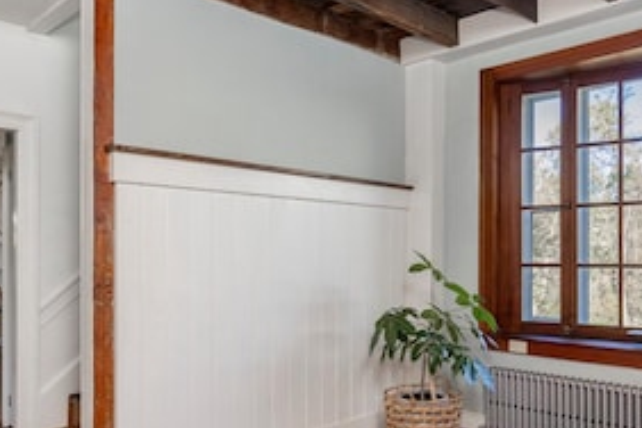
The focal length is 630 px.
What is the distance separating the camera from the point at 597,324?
145 inches

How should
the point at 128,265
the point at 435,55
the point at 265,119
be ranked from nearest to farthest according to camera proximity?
the point at 128,265
the point at 265,119
the point at 435,55

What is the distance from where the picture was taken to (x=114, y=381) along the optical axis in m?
2.91

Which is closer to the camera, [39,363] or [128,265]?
[128,265]

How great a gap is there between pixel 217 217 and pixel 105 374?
37.3 inches

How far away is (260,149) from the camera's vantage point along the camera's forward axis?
360 cm

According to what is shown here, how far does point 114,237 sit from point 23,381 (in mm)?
1341

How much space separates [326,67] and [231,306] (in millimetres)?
1623

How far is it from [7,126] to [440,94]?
272 cm

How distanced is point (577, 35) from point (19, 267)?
11.7 feet

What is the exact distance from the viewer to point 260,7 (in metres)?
3.68

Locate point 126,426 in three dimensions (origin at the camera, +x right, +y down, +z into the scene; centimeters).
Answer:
(-89, 99, 292)

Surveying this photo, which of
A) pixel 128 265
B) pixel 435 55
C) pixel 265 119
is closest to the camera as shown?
pixel 128 265

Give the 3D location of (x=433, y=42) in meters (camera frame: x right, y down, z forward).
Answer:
(0.76, -1.12, 4.18)

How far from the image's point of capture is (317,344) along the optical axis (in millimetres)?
3775

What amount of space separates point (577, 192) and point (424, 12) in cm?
146

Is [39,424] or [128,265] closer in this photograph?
[128,265]

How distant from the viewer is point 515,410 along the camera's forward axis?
375 centimetres

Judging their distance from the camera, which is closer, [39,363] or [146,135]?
[146,135]

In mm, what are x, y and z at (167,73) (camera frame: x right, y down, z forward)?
(-748, -683, 3249)

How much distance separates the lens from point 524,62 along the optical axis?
3978 mm

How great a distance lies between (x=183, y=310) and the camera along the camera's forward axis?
10.4 ft

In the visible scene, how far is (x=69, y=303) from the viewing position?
395 centimetres
